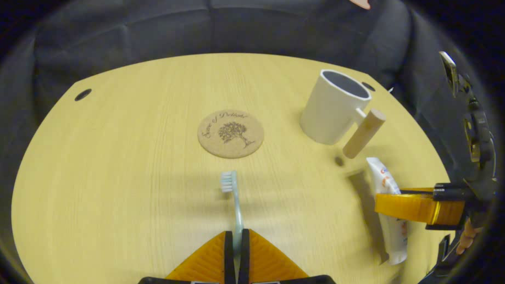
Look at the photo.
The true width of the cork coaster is 9 centimeters.
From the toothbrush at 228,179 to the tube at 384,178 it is 17 centimeters.
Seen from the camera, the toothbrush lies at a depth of 17 centimeters.
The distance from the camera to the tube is 14 centimeters.
